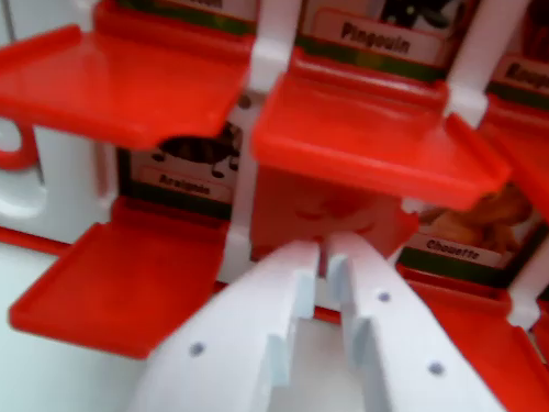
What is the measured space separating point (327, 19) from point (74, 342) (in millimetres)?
63

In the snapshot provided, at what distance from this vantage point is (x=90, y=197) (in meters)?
0.08

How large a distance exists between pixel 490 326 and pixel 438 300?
1.1cm

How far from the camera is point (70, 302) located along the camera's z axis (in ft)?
0.20

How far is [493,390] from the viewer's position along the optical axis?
0.06 metres

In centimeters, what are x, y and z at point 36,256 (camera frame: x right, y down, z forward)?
(-6.3, 1.3, 10.2)

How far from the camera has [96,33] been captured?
61 millimetres

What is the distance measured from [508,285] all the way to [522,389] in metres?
0.03

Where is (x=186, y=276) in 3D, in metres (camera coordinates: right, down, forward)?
(-0.017, 0.013, 0.072)

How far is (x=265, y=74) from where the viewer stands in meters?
0.06

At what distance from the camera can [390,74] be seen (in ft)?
0.21

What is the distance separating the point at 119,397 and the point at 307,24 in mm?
95

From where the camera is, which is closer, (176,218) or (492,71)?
(492,71)

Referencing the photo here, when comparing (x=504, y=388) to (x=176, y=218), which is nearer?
(x=504, y=388)

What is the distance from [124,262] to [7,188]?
0.125ft

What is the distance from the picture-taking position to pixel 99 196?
0.08 meters

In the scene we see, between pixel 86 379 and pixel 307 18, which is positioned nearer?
pixel 307 18

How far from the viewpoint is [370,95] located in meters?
0.06

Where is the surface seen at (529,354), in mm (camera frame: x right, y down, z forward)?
(48, 28, 71)

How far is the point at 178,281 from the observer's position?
0.232 ft

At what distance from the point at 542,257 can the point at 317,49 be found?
61mm
